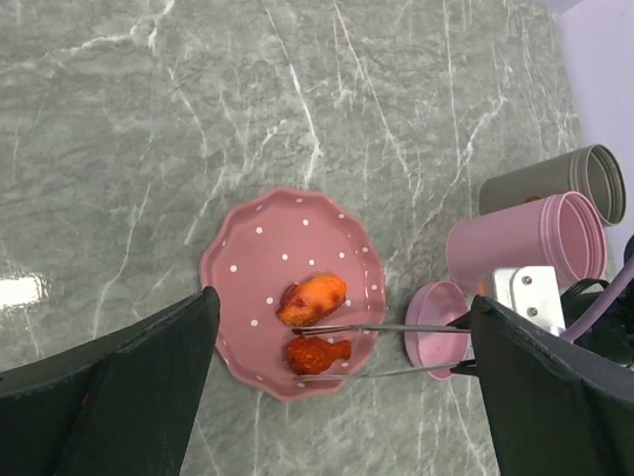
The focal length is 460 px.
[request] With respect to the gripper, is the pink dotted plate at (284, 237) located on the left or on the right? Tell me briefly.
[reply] To center on the pink dotted plate at (284, 237), the arm must translate left.
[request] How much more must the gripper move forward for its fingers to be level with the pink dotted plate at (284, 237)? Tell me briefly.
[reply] The approach-axis offset between the TCP and the pink dotted plate at (284, 237) is 20.7 cm.
